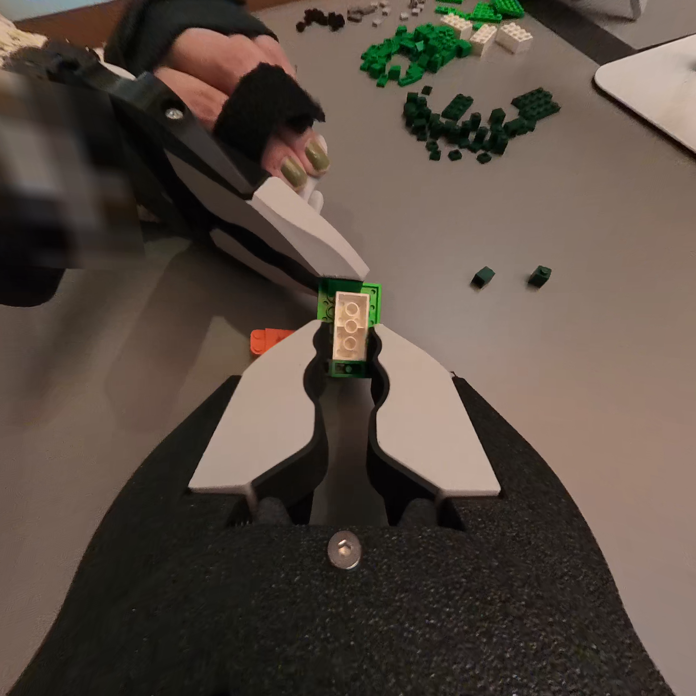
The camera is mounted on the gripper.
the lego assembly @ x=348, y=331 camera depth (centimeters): 13.7
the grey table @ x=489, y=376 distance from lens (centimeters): 16.6
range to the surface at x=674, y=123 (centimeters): 23.8
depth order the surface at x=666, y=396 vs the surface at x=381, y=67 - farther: surface at x=381, y=67
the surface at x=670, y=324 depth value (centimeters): 17.4
